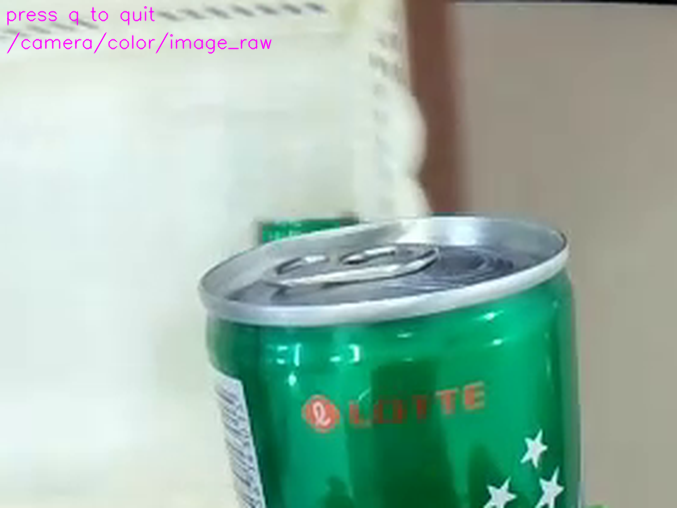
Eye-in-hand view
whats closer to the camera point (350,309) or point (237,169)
point (350,309)
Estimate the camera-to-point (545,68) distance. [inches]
18.3
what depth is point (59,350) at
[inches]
17.4
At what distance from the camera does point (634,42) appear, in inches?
18.4
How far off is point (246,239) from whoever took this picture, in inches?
17.7
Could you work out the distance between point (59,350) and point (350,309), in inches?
14.8
